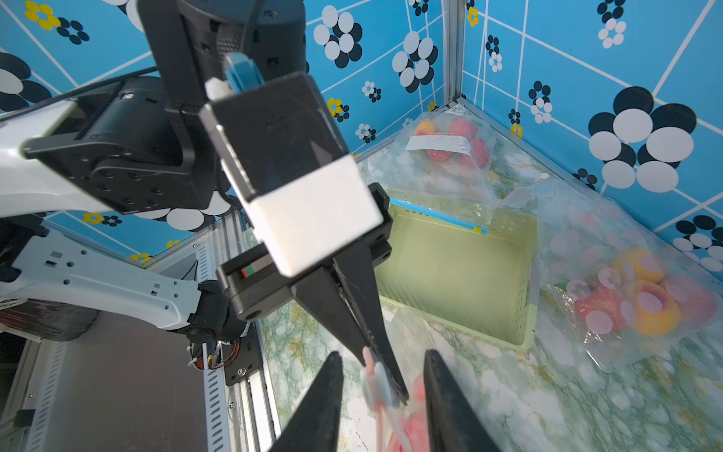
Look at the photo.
the light green basket located at <455, 274> lateral offset from jaws = 15 cm right
the light green basket located at <455, 274> approach depth from the jaw tips = 34 cm
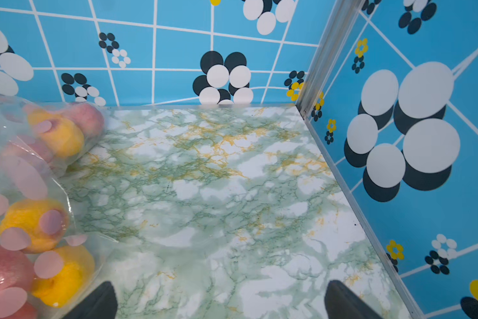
the yellow fruit located at <55, 290> lateral offset from jaws = 18 cm left
the yellow fruit located at <55, 290> approach depth from the jaw tips = 10 cm
